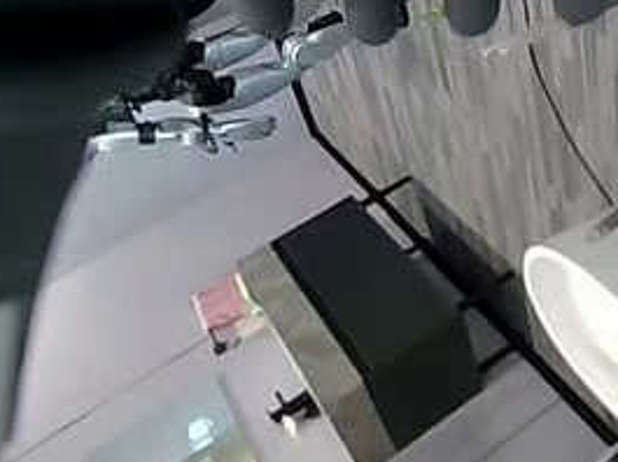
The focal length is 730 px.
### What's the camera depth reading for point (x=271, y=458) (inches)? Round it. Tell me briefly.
Somewhere near 92 inches.

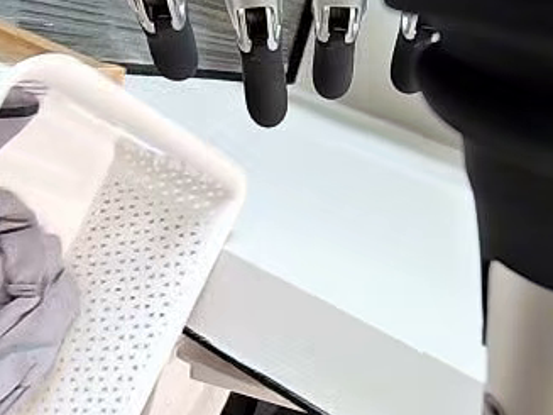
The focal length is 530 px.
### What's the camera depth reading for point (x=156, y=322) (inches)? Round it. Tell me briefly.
Somewhere near 18 inches.

